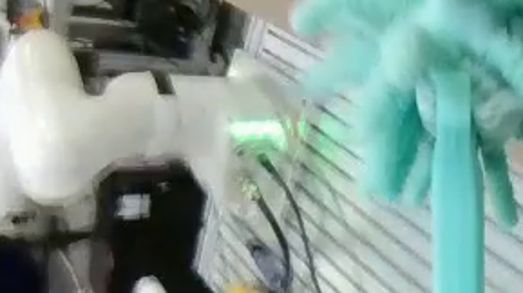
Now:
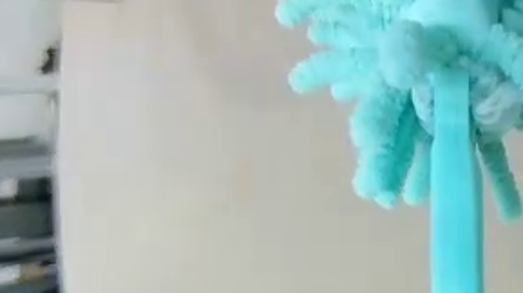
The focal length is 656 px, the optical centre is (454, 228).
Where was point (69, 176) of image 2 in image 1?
out of view
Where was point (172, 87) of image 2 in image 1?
out of view
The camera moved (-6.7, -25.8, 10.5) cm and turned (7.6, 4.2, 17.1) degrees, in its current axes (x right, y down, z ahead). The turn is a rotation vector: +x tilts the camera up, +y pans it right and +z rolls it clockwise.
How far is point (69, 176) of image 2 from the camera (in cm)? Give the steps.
Same point in image 1: out of view, so can't triangulate
Depth ~ 73.8 cm
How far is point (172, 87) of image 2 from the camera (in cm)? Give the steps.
Same point in image 1: out of view, so can't triangulate
Depth ~ 57.1 cm
